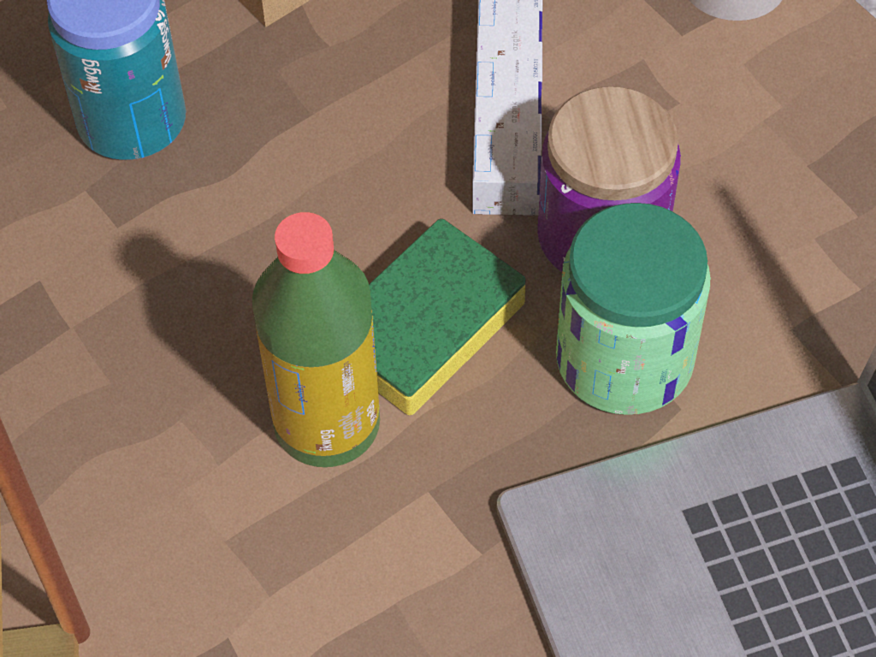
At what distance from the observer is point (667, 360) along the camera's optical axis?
111.3 centimetres

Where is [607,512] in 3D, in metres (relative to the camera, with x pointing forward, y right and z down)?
(1.118, 0.099, 0.108)

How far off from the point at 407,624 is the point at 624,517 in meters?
0.142

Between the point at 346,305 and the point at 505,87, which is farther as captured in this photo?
the point at 505,87

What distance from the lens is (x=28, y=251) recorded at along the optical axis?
48.63 inches

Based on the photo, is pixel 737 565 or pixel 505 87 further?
pixel 505 87

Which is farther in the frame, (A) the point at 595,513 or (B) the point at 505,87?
(B) the point at 505,87

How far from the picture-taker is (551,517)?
43.96 inches

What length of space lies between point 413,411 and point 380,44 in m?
0.296

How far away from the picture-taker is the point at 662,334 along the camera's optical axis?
1.085 meters

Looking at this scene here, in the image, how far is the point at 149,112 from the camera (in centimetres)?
123.3

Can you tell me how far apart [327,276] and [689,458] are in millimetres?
264

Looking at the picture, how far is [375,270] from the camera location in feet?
4.016

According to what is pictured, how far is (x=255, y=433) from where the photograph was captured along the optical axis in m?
1.162

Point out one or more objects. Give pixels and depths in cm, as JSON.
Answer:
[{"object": "sponge", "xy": [437, 311], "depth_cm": 117.2}]

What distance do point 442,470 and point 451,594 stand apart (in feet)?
0.264

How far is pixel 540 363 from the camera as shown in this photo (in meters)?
1.186

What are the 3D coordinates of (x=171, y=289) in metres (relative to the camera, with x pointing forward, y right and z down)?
(1.218, -0.170, -0.025)
